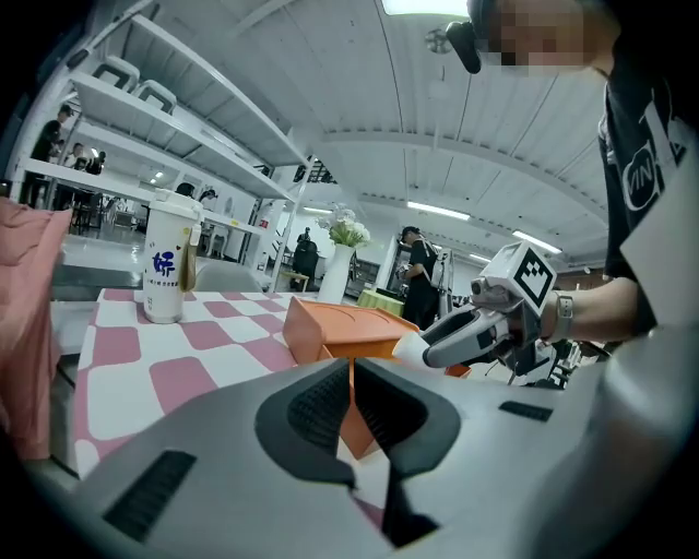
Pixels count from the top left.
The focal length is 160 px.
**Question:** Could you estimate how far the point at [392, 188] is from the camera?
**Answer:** The point at [392, 188] sits about 3232 mm away.

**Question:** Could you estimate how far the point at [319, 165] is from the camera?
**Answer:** The point at [319, 165] sits about 4312 mm away.

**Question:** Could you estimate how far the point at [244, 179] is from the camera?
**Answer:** The point at [244, 179] sits about 1196 mm away.

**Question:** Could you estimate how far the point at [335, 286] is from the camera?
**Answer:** The point at [335, 286] sits about 608 mm away.

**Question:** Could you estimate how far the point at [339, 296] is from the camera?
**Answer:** The point at [339, 296] sits about 624 mm away.

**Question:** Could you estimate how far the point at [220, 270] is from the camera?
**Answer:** The point at [220, 270] sits about 614 mm away.

